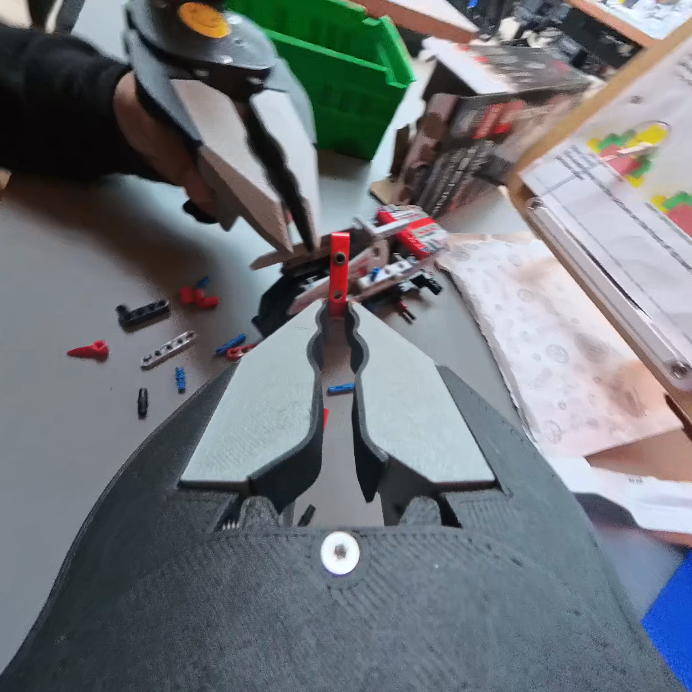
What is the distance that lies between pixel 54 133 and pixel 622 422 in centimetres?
50.8

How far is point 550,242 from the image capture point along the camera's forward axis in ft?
1.072

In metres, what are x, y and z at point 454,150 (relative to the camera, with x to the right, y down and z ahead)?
(0.100, -0.183, 0.290)

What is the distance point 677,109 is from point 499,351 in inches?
10.08

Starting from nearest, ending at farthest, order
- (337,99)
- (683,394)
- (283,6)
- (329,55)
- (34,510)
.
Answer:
1. (34,510)
2. (683,394)
3. (329,55)
4. (337,99)
5. (283,6)

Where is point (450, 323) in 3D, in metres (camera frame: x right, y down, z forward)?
(0.103, -0.024, 0.313)

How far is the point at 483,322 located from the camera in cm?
31.4

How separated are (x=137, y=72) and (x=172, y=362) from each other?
0.160m

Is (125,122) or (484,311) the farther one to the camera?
(484,311)

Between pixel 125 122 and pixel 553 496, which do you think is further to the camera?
pixel 125 122

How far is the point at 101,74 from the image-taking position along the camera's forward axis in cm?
19.8

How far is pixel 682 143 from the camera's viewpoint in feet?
0.887

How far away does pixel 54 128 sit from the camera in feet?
0.729

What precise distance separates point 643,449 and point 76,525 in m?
0.428

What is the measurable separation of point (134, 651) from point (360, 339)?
0.084m

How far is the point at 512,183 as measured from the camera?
0.356 metres

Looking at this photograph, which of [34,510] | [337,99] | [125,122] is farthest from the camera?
[337,99]

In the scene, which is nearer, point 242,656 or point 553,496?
point 242,656

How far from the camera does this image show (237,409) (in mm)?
80

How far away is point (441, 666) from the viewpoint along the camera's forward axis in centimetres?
4.1

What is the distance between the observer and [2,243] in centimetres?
22.2

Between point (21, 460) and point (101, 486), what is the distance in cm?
4.3

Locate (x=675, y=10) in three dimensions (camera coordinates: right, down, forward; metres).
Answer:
(3.021, -3.079, 2.863)
